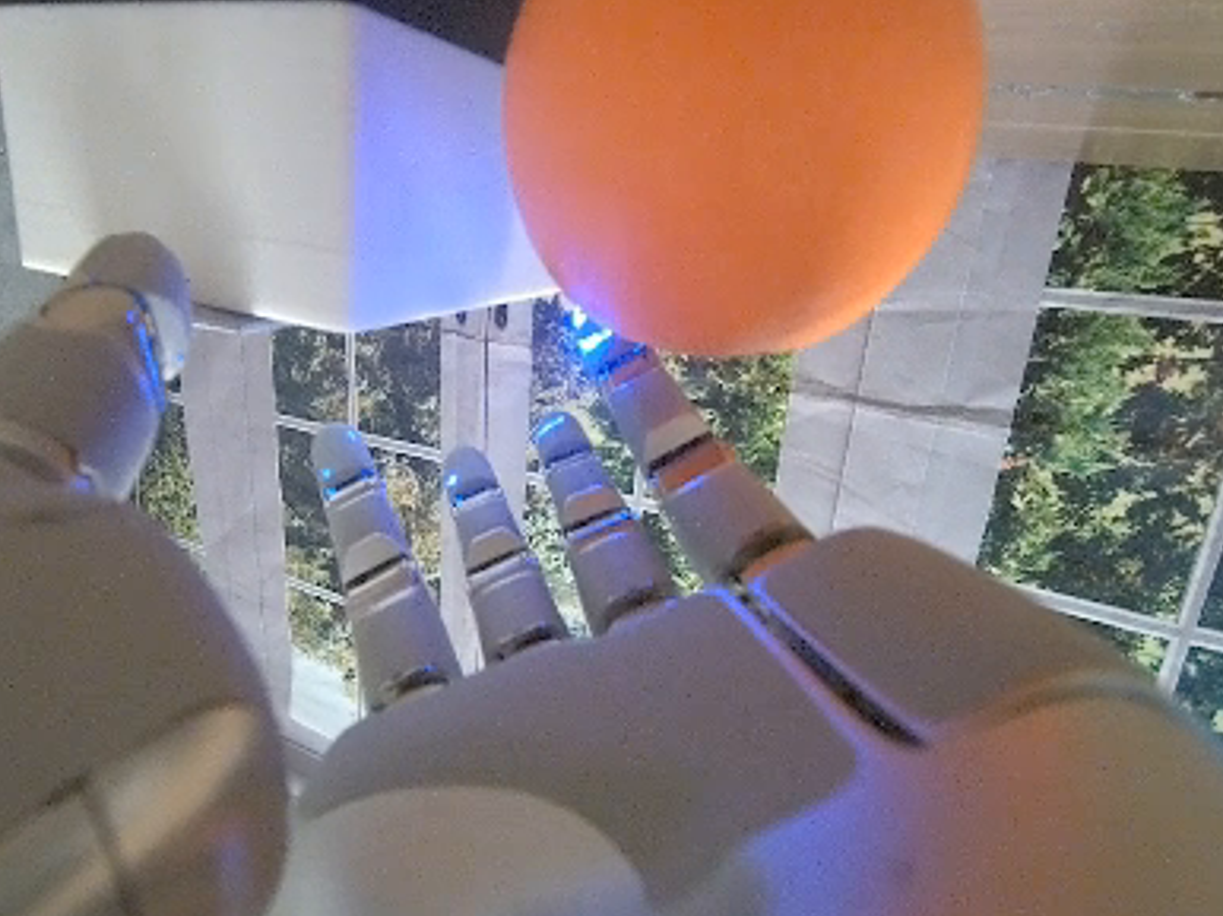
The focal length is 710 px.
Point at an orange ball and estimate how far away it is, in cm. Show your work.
Position in the image: (749, 39)
Endpoints: (505, 117), (980, 117)
Span in the image = 980 − 505 = 475 px
Actual span ≈ 6.8 cm
Distance = focal length × actual span ÷ span in the image = 710 × 6.8 ÷ 475 = 10.2 cm
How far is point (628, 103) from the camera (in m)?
0.101
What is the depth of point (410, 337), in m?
0.722
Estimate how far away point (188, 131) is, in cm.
15.9
